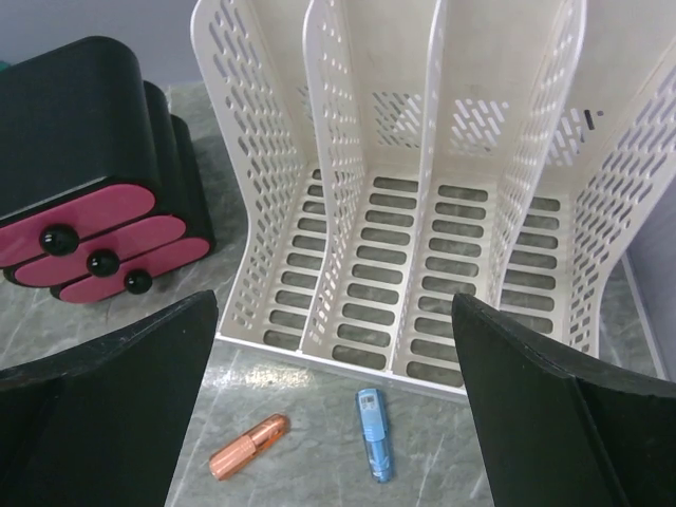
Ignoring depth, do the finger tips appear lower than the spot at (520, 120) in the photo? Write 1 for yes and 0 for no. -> 1.
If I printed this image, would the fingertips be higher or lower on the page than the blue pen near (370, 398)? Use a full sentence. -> The fingertips are higher in the image.
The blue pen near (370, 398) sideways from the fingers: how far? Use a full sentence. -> Measured sideways from the fingers, the position of the blue pen is 2.9 centimetres right.
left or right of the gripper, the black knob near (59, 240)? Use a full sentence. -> Aligning the TCP with the black knob near (59, 240) requires a shift to the left.
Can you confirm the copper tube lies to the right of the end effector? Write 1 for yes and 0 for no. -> 0
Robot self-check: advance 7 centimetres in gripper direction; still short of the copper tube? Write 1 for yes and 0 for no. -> 0
